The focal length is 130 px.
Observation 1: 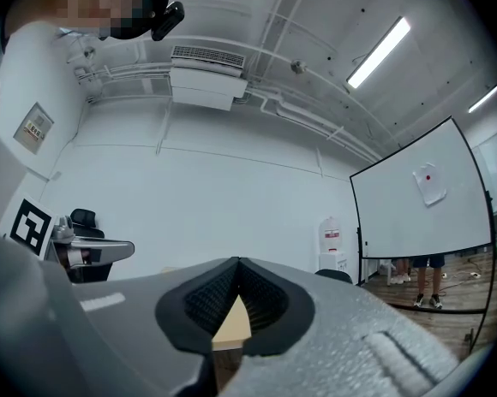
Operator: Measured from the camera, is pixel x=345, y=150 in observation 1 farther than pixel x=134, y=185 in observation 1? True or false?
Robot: True
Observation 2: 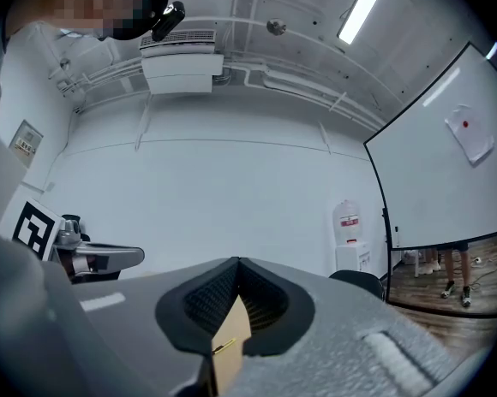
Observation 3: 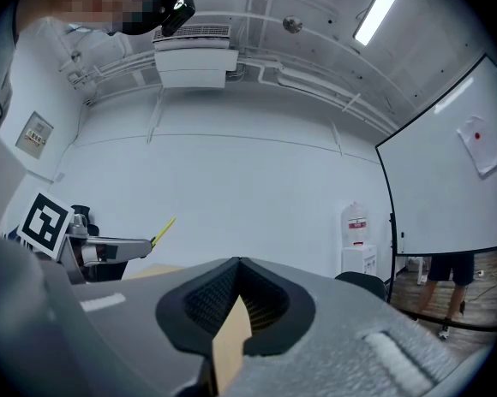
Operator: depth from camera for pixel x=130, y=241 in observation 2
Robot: ~0.87 m
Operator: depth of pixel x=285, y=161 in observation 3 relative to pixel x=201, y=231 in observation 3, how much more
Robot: ~0.30 m
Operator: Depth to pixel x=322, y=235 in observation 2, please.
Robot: ~1.25 m
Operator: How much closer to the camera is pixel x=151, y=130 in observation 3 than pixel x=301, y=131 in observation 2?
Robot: 0.43 m
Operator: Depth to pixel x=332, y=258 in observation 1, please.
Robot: ~1.37 m
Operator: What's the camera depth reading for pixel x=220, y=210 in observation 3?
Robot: ~1.12 m
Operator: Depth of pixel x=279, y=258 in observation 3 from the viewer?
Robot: ~1.11 m
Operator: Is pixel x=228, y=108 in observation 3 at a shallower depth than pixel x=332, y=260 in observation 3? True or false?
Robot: False
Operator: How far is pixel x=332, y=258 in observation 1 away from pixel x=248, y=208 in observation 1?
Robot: ~1.22 m
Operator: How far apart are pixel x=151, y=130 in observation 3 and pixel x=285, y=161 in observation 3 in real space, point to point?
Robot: ~1.57 m
